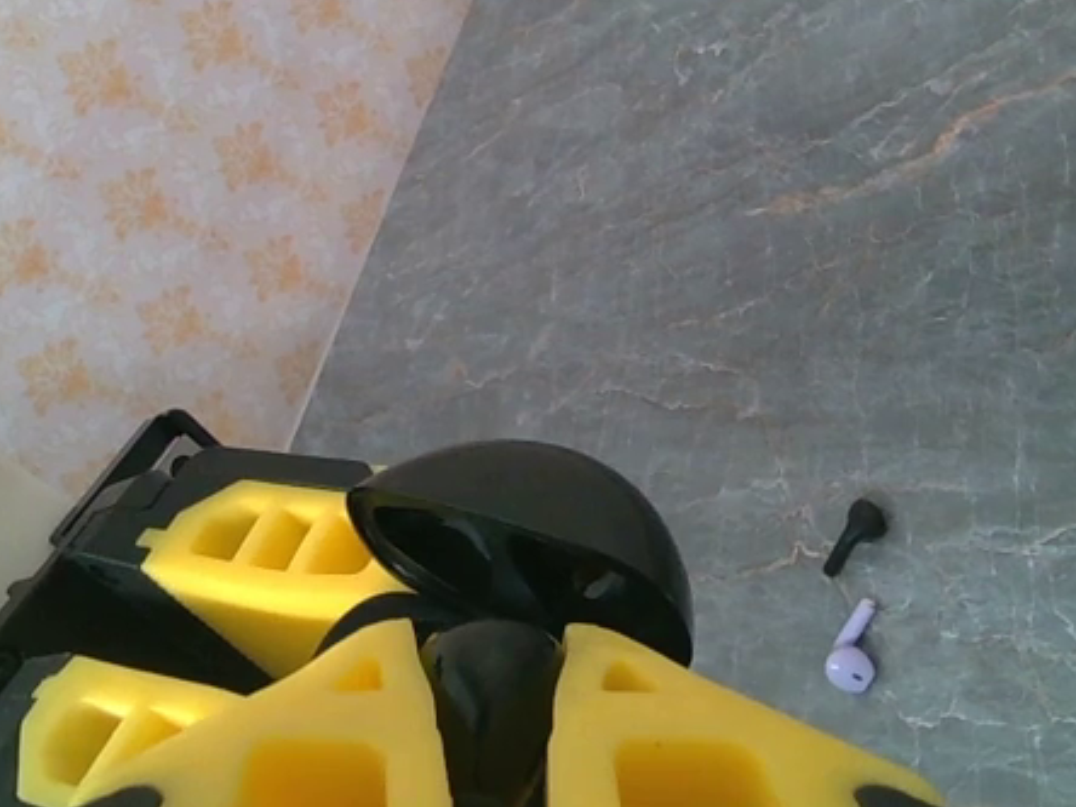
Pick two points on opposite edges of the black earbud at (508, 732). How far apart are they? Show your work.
Real size ≈ 1.6 cm
Edge pixels: (483, 621), (525, 805)
Size in the image = sqrt((525 - 483)^2 + (805 - 621)^2) = 189 px
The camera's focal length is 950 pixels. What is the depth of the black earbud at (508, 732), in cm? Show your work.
Depth = focal length * real size / size in the image = 950 * 1.6 / 189 = 8.0 cm
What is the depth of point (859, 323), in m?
0.395
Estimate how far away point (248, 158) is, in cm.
76.4
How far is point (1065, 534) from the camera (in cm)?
30.8
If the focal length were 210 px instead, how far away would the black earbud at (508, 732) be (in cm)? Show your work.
Depth = focal length * real size / size in the image = 210 * 1.6 / 189 = 1.8 cm
